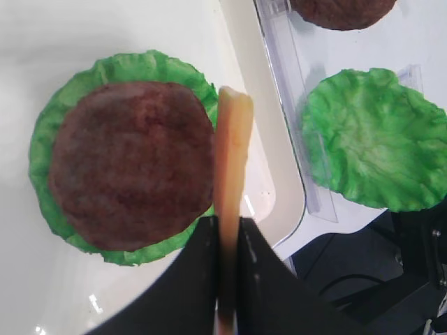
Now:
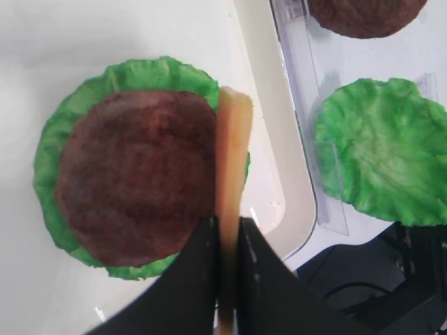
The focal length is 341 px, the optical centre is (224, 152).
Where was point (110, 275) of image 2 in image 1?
[105, 260]
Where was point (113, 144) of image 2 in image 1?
[103, 133]
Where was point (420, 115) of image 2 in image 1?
[401, 103]
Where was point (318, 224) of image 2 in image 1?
[308, 213]
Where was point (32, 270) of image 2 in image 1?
[29, 258]
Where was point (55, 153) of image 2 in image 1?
[48, 144]
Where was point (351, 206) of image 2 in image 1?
[340, 194]
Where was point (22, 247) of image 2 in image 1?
[19, 236]
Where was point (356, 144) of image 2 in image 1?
[342, 134]
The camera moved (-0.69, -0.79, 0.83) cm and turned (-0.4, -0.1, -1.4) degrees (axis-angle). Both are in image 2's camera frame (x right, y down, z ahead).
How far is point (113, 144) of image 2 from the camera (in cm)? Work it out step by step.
Match in image 1: (103, 133)
Lens distortion: small
Without the rotation = (103, 133) rotated by (0.4, 0.1, 1.4) degrees = (104, 128)
Disparity in y = 128 - 144 = -16 px
Pixels from centre = 128 - 152 = -24 px
Depth = (focal length × move down - pixels from centre × move ahead) / disparity = (341 × (-0.79) - (-24) × 0.83) / (-16) = (-269.39 - (-19.92)) / (-16) = -249.47 / (-16) = 15.6 cm
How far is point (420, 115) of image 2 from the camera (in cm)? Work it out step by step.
Match in image 1: (401, 103)
Lens distortion: small
Without the rotation = (401, 103) rotated by (0.4, 0.1, 1.4) degrees = (403, 105)
Disparity in x = 403 - 420 = -17 px
Pixels from centre = 403 - 224 = 179 px
Depth = (focal length × move right - pixels from centre × move ahead) / disparity = (341 × (-0.69) - 179 × 0.83) / (-17) = (-235.29 - 148.57) / (-17) = -383.86 / (-17) = 22.6 cm
